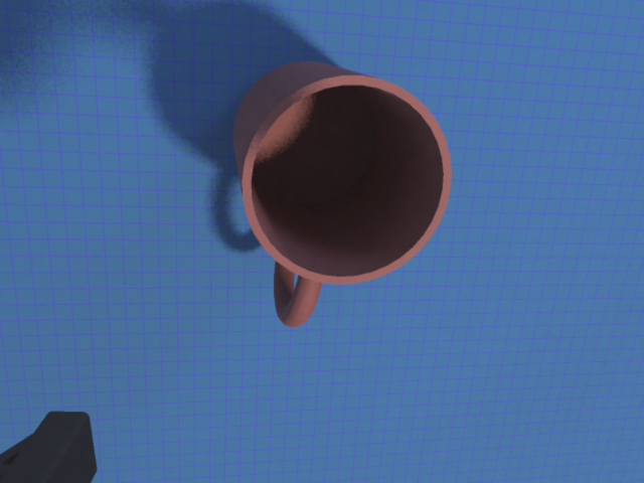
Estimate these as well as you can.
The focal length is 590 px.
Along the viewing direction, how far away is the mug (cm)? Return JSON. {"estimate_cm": 30.6}
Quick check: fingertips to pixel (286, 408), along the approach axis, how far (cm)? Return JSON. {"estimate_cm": 20.9}
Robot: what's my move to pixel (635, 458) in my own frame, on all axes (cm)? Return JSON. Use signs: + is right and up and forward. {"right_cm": 20.4, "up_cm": -21.3, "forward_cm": 25.2}
